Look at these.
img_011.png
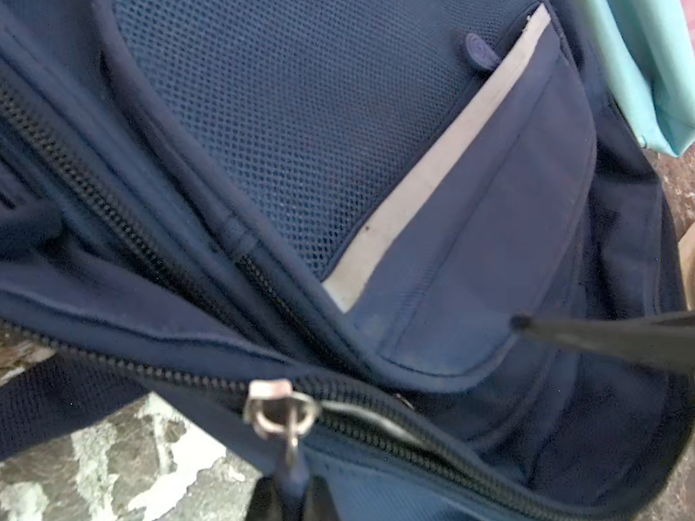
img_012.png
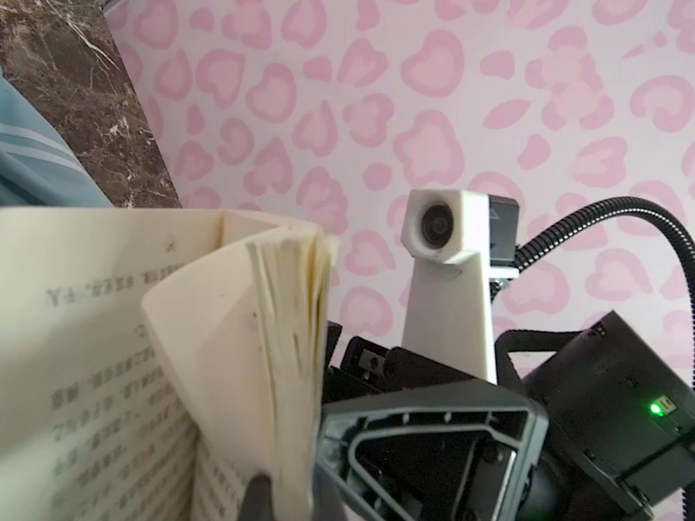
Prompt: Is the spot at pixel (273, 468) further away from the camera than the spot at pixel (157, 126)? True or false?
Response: false

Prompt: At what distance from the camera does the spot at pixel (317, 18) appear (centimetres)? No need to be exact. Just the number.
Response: 58

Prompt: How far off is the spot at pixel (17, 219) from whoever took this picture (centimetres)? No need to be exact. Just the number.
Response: 8

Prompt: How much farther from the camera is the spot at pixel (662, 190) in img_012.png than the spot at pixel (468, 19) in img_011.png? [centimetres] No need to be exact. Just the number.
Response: 36

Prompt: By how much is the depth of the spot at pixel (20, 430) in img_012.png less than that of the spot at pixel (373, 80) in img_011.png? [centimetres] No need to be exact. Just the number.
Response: 8

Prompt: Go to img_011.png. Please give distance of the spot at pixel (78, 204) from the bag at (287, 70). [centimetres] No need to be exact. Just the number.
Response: 7

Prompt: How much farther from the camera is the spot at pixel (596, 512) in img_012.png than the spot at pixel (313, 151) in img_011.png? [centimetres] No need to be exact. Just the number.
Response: 13

